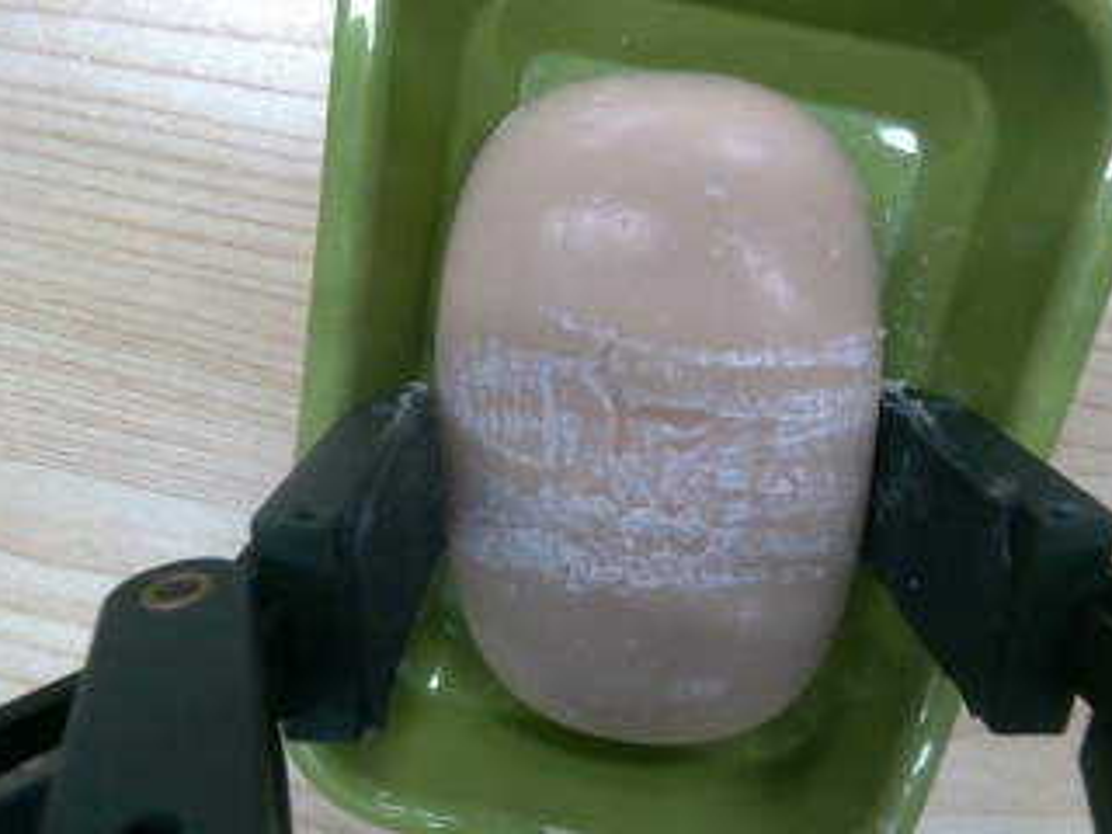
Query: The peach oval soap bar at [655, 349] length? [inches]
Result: 2.9 inches.
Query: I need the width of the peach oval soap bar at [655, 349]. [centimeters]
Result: 4.7 centimeters.
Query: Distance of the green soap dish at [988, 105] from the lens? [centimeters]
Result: 9.6 centimeters.
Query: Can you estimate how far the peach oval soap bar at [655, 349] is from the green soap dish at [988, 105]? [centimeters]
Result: 5.9 centimeters.
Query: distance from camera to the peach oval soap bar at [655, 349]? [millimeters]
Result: 75 millimeters.
